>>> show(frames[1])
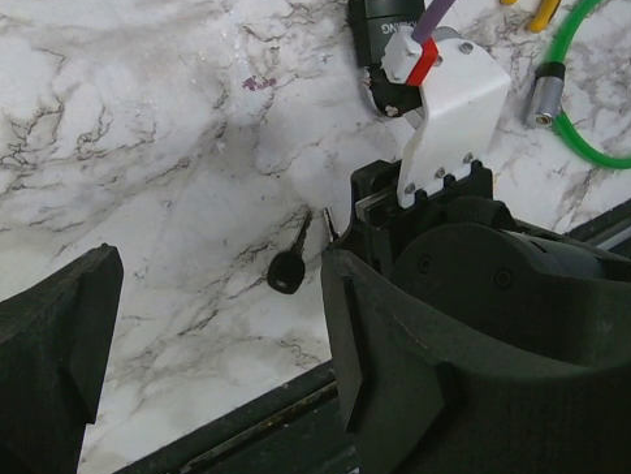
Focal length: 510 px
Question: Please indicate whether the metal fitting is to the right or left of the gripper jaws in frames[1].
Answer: right

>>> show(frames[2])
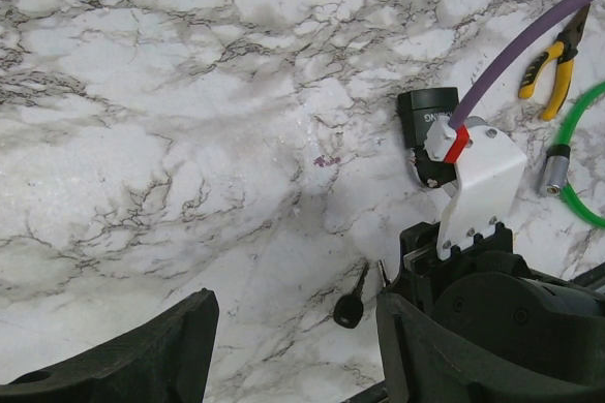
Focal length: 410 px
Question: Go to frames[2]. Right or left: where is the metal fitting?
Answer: right

